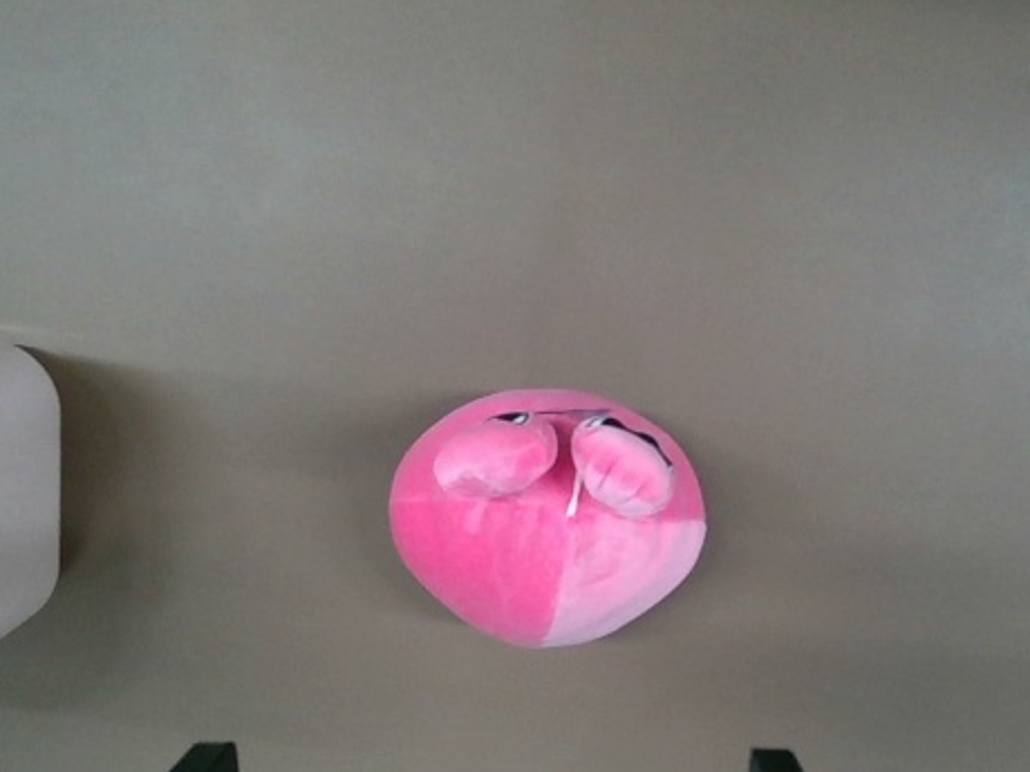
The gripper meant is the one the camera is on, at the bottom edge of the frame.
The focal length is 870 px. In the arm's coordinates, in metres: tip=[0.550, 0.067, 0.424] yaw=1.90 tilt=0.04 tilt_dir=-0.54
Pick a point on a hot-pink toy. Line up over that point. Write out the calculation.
Hot-pink toy: pixel (547, 509)
Going straight down, the gripper lands at: (549, 497)
Error right in the picture ≈ -0.001 m
Error up in the picture ≈ -0.006 m
Picture right, in the arm's axes = (cos(yaw), sin(yaw)) = (cos(1.90), sin(1.90)) = (-0.323, 0.946)
Picture up, in the arm's axes = (-sin(yaw), cos(yaw)) = (-0.946, -0.323)
Move = error right × picture right + error up × picture up = -0.001 × (-0.323, 0.946) + (-0.006) × (-0.946, -0.323) = (0.006, 0.001) m
Goal = tip + move = (0.550, 0.067) + (0.006, 0.001) = (0.556, 0.068) m
Distance to move = √(0.006² + 0.001²) = 0.006 m
Lined up before moving (within 0.02 m)? 0.006 < 0.02, so yes
